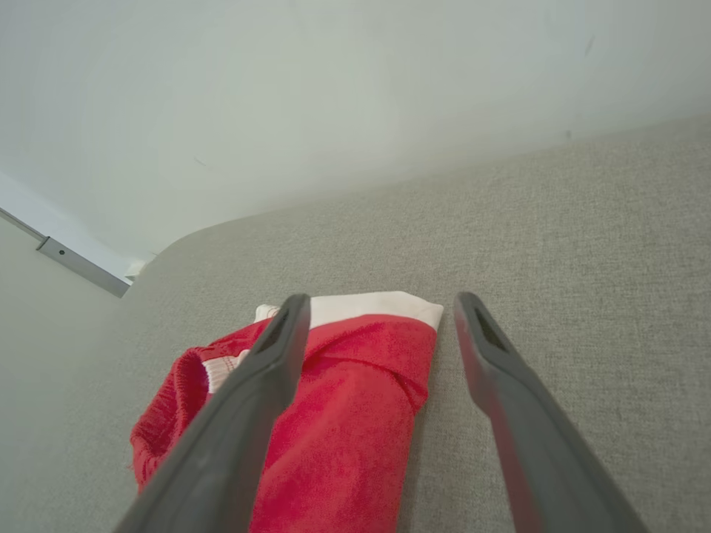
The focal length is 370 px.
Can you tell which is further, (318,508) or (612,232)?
(612,232)

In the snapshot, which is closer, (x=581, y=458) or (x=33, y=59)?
(x=581, y=458)

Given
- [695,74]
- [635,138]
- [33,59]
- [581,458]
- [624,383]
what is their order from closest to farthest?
1. [581,458]
2. [624,383]
3. [635,138]
4. [695,74]
5. [33,59]

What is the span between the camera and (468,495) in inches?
5.18

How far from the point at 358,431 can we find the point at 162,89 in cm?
51.0

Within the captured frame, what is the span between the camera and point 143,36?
428 millimetres

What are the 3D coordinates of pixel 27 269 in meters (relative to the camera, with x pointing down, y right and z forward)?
(0.006, -0.815, 0.971)

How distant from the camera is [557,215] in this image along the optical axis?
0.198 metres

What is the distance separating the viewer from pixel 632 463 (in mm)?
113

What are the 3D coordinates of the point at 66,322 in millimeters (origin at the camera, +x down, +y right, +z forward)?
(143, -734, 994)

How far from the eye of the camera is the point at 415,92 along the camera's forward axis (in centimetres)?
38.3

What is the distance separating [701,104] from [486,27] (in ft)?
0.714

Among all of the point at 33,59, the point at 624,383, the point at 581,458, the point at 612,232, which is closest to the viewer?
the point at 581,458

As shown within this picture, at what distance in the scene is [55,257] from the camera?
3.321 feet

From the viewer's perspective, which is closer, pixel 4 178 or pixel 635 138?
pixel 635 138

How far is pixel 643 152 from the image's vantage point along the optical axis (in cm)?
20.3

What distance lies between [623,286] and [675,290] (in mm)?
20

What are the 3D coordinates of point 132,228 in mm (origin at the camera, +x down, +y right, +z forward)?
(-77, -444, 779)

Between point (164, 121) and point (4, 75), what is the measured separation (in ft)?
0.850

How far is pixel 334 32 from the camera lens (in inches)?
14.21

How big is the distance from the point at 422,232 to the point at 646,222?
0.124m

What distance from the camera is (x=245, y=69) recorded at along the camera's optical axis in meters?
0.423

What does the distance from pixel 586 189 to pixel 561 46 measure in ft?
0.629
